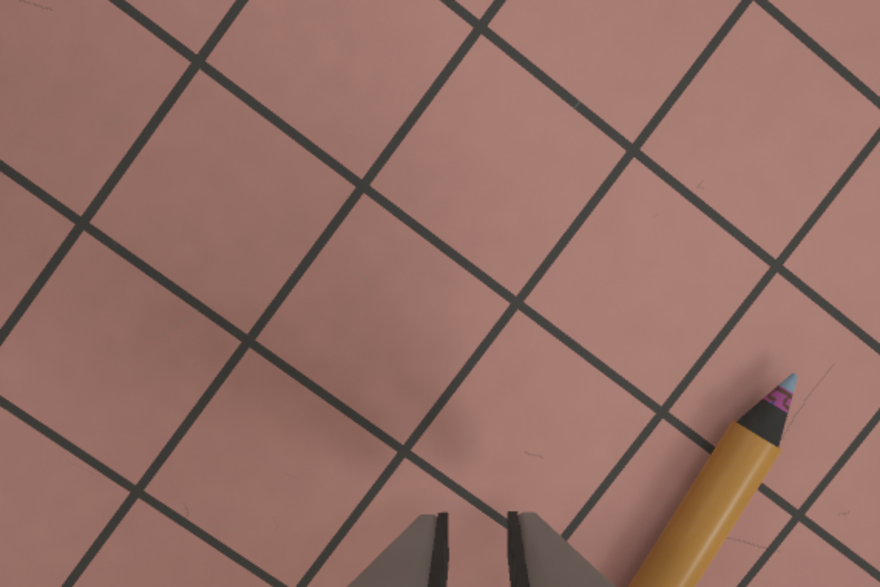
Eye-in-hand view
How far must the fingertips go to be at the marker?
[1] 2 in
[2] 1 in
[3] 4 in
[4] 7 in
[1]

left or right of the jaws: point (x=170, y=79)
[1] left
[2] right
[1]

remaining gripper advance to point (x=859, y=62)?
[1] 3 in
[2] 1 in
[3] 2 in
[2]

